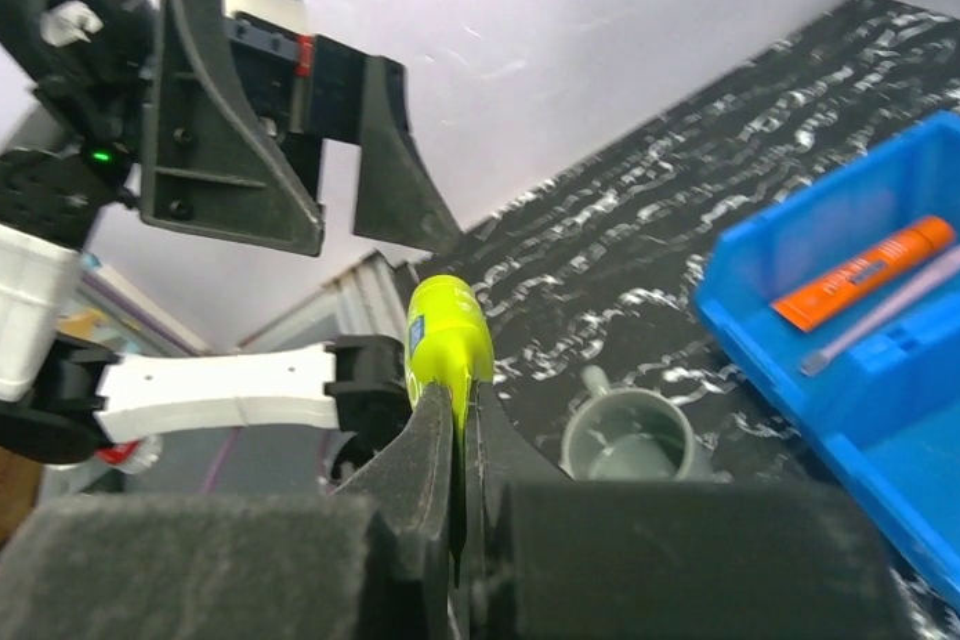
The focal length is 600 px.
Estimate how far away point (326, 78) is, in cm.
30.9
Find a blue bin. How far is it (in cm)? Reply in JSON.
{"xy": [923, 415], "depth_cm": 44.2}
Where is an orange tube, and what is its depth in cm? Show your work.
Pixel: (910, 246)
Edges: (787, 318), (950, 226)
Span in the image = √((950 − 787)² + (318 − 226)²) = 187 px
Actual span ≈ 15.4 cm
Depth = focal length × actual span / span in the image = 600 × 15.4 / 187 = 49.4 cm
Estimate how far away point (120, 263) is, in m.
0.741
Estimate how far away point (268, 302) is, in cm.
84.9
